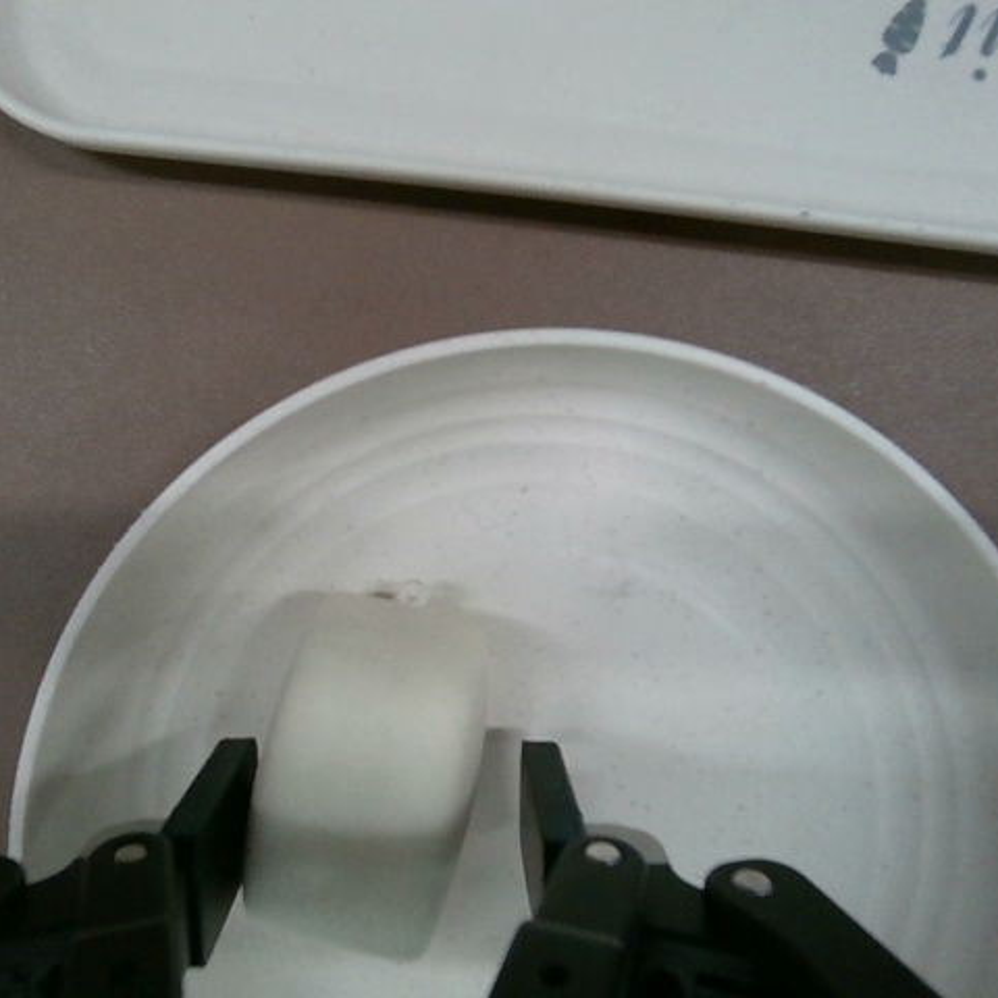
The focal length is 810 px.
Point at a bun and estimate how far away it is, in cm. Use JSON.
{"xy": [381, 782], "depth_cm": 13.2}
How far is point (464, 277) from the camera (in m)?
0.164
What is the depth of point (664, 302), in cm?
16.3
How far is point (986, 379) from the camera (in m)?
0.163
